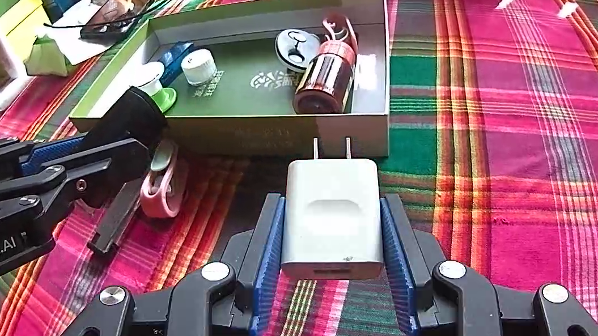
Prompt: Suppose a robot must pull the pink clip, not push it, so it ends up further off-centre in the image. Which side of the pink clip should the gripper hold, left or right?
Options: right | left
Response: left

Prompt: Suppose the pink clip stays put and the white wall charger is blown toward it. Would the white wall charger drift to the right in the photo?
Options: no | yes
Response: no

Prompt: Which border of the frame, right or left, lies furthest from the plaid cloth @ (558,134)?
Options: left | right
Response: left

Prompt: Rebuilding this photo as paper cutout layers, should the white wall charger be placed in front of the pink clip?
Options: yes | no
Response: yes

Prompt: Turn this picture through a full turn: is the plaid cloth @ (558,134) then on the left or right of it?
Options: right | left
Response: right

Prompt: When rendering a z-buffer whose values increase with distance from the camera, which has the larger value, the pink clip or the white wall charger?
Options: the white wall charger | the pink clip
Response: the pink clip

